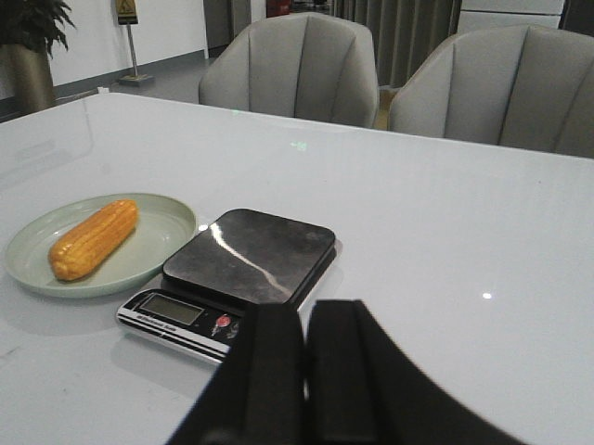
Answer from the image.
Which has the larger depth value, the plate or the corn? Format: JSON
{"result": "plate"}
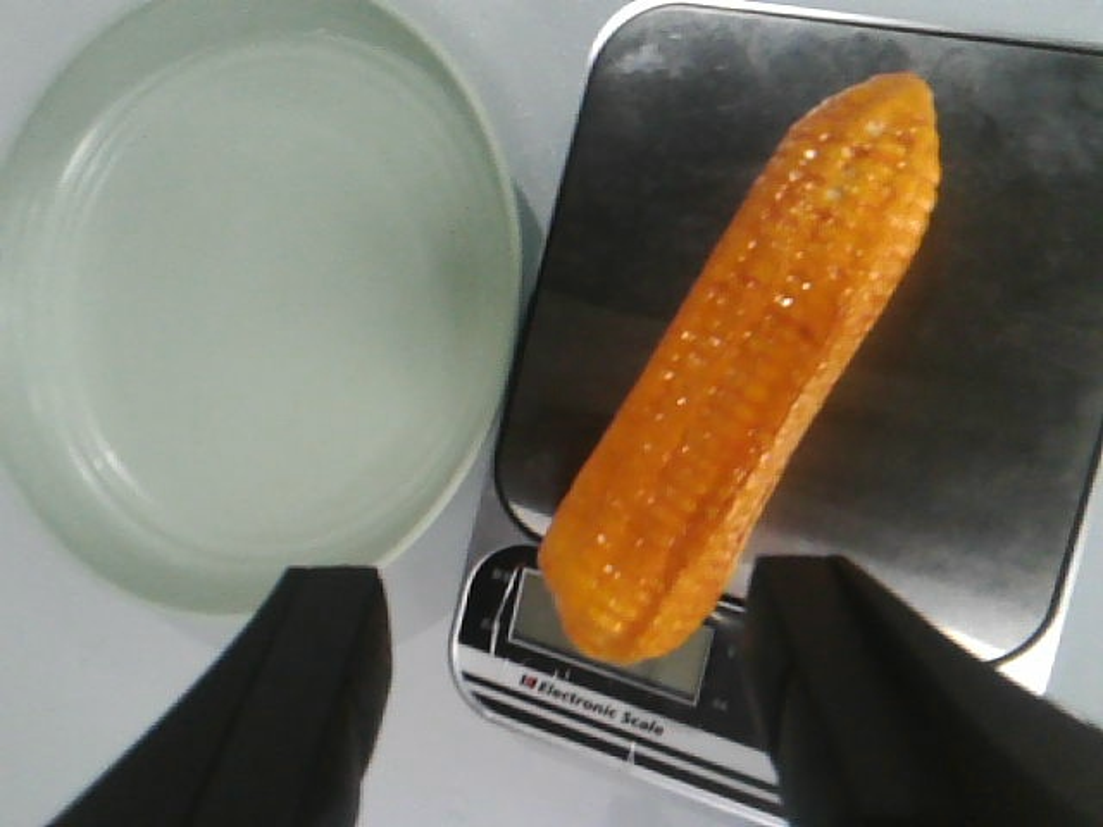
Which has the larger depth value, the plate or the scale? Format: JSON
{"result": "plate"}
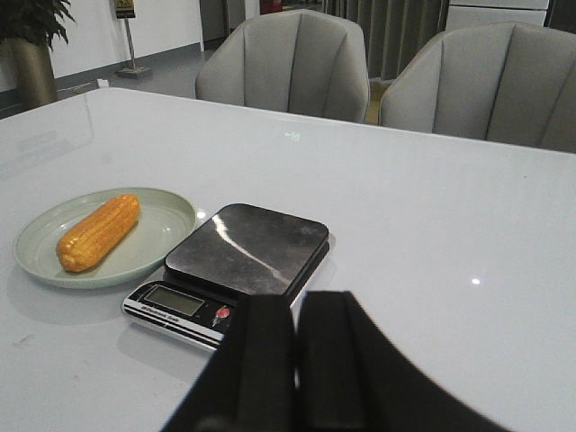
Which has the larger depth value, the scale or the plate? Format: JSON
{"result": "plate"}
